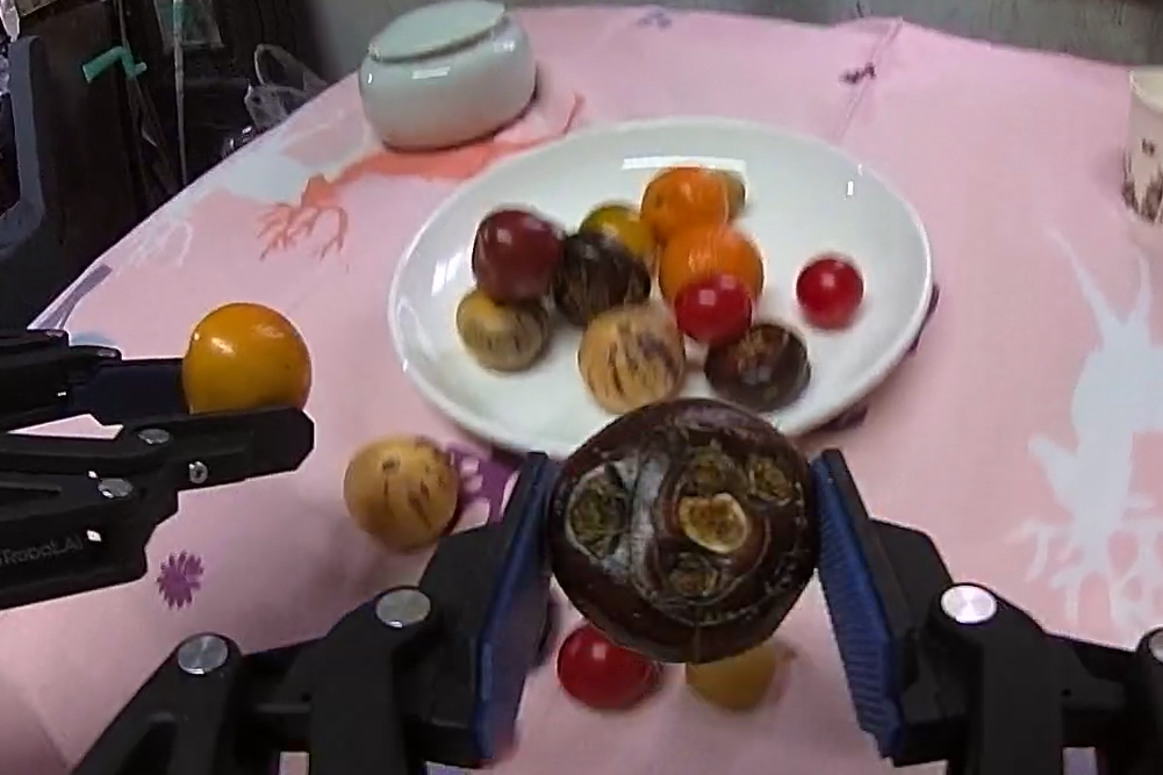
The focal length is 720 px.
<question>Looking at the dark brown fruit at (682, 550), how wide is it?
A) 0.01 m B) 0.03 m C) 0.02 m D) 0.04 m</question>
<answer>D</answer>
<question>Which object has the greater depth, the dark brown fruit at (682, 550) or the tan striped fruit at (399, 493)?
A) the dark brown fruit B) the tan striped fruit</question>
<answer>B</answer>
